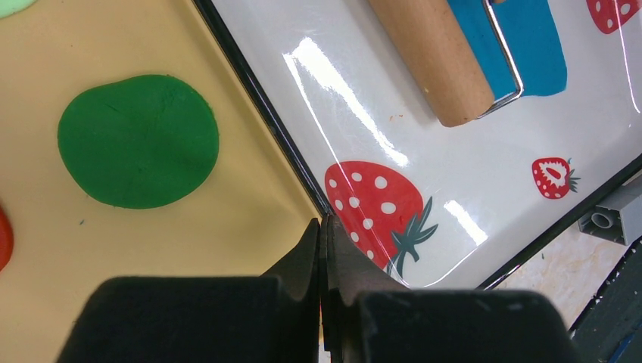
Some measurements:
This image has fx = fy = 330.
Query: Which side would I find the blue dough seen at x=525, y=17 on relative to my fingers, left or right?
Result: right
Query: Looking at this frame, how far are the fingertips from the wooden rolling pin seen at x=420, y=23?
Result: ~10.2 centimeters
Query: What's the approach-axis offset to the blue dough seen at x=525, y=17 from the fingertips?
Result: ~12.4 centimeters
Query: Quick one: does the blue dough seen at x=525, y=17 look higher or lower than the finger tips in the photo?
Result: higher
